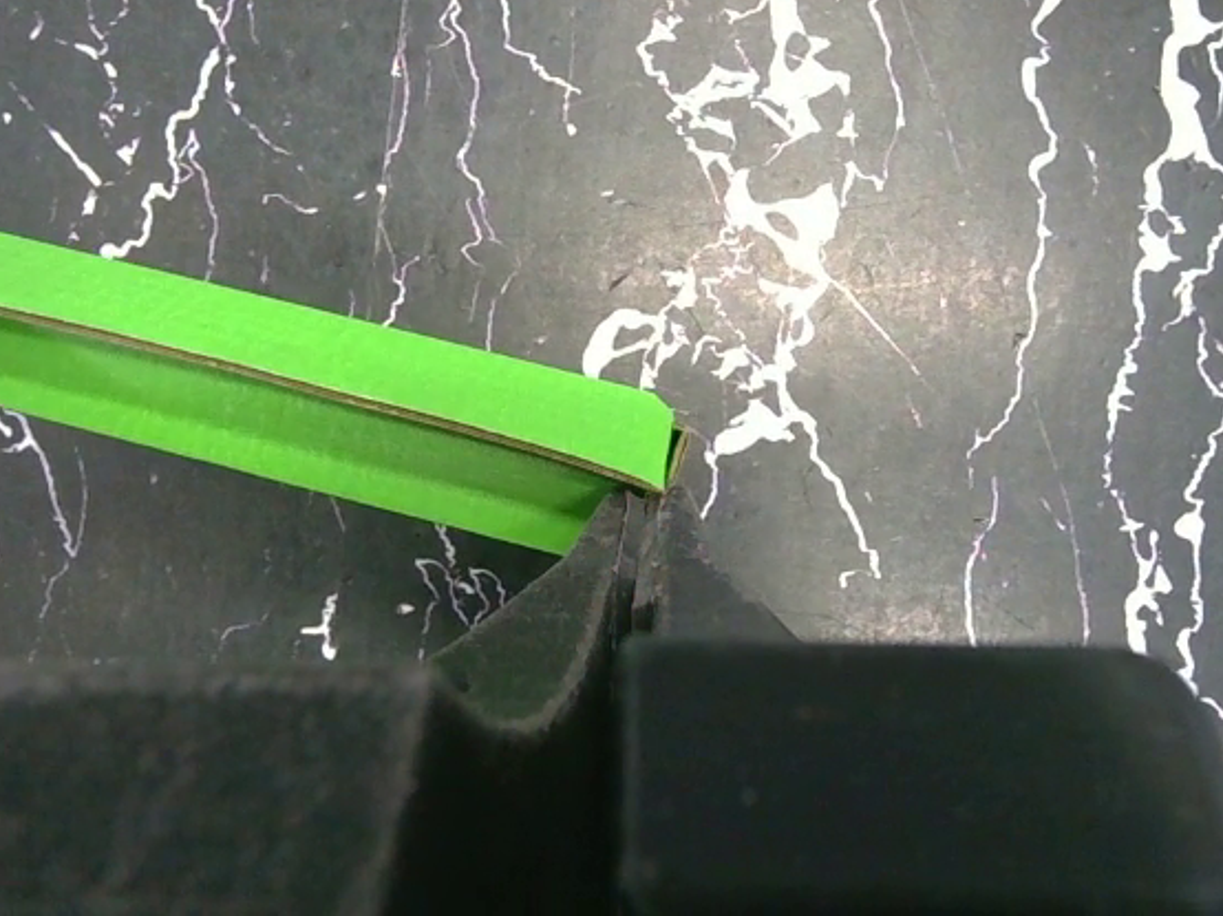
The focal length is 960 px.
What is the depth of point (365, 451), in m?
0.150
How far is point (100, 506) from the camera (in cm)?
22.8
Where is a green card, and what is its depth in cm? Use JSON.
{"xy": [429, 429], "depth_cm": 14.9}
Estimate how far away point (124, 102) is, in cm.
22.7
